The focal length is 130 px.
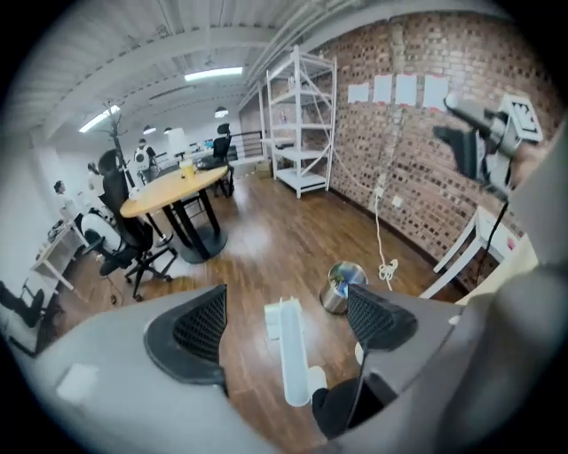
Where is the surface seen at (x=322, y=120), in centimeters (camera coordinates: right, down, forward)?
(57.0, -161.0, 175.9)

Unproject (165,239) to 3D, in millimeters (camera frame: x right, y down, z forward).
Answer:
(-1548, 219, 1377)

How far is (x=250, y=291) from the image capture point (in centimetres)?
94.5

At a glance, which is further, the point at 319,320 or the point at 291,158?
the point at 291,158

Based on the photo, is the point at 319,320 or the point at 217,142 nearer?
the point at 319,320

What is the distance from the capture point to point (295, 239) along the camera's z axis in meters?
1.367

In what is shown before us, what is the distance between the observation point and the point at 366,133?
4.118ft

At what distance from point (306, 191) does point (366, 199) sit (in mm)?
980

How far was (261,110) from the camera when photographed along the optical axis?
3.248 metres

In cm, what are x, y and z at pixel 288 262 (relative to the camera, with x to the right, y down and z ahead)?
(2.5, 34.7, 115.7)

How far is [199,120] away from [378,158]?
6090mm

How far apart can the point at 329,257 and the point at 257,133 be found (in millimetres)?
4816

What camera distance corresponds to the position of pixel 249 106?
4.152 m

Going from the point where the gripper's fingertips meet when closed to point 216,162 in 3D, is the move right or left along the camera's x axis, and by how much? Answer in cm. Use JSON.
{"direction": "left", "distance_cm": 60.2}

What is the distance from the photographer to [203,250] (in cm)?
113.9

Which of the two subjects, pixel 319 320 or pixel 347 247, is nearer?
pixel 319 320

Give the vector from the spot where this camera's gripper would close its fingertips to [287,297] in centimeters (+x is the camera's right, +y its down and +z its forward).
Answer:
(0.6, 49.4, 79.7)

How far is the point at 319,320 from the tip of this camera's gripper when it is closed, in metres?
0.914

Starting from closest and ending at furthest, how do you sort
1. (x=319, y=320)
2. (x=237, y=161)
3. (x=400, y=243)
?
(x=319, y=320), (x=400, y=243), (x=237, y=161)

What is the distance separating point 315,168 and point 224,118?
5.075 meters

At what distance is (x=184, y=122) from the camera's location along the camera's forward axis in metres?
3.575

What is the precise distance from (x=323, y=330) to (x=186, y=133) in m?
6.568

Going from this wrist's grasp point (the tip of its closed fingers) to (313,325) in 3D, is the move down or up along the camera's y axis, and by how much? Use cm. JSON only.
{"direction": "down", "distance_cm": 62.0}

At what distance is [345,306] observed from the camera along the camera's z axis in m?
0.706

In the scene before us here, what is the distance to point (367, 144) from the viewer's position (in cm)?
129.6

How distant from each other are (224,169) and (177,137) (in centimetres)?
45.1

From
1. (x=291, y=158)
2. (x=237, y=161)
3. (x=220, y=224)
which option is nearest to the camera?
(x=220, y=224)
